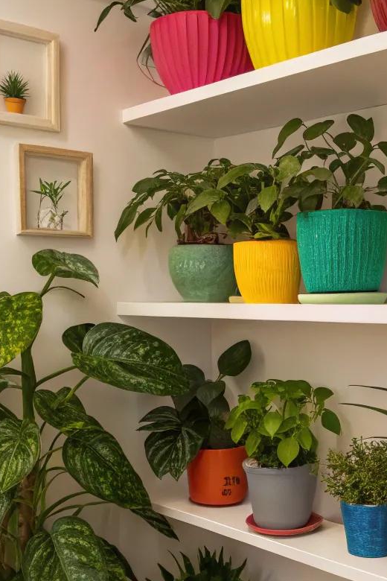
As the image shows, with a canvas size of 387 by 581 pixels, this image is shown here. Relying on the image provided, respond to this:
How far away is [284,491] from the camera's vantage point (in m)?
1.68

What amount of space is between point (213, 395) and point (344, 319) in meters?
0.57

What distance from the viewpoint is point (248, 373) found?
2.13 meters

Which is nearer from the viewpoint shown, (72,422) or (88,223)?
(72,422)

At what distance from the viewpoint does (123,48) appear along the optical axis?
219 centimetres

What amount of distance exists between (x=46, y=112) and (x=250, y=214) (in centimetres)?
59

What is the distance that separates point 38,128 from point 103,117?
19cm

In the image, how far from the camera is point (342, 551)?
156 centimetres

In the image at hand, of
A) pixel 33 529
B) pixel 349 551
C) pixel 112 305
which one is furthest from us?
pixel 112 305

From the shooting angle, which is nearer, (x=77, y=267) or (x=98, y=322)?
(x=77, y=267)

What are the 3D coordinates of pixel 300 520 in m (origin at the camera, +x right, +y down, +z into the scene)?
(0.22, 0.48, 1.70)

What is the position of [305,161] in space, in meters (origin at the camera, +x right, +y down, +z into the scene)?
(0.25, -0.29, 1.86)

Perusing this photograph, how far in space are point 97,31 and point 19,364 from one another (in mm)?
844

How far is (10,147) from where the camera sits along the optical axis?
200cm

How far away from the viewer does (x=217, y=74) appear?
6.18ft

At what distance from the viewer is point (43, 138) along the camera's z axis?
80.8 inches

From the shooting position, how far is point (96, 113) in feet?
7.00

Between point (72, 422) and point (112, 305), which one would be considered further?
point (112, 305)

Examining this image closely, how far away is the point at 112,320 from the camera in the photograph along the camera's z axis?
2150 millimetres

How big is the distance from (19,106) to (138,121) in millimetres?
302

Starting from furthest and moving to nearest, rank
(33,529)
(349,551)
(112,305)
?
(112,305)
(33,529)
(349,551)

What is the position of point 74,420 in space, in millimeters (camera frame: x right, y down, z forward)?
(-248, 274, 1747)

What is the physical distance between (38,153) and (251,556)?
1122 mm
